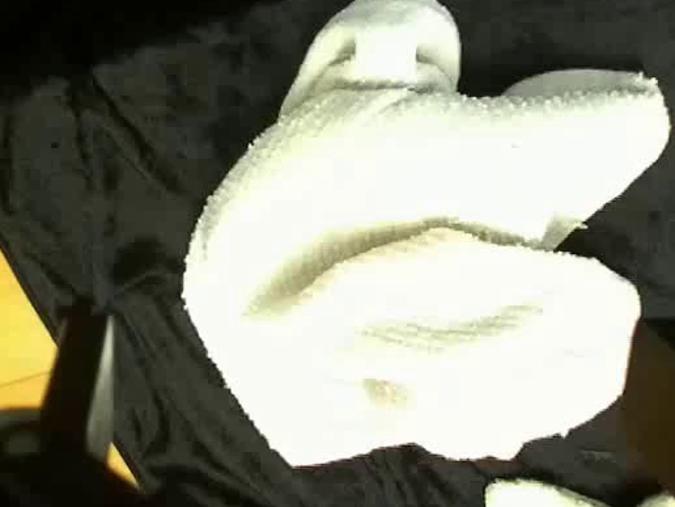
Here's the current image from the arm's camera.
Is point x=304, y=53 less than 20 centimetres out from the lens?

no

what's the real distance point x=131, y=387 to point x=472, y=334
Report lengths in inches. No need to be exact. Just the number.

7

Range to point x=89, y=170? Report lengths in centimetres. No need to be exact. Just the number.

41

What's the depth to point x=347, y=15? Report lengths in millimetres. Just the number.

376

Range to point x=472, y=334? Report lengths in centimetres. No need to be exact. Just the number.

40

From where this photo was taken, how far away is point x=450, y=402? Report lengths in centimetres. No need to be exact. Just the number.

42

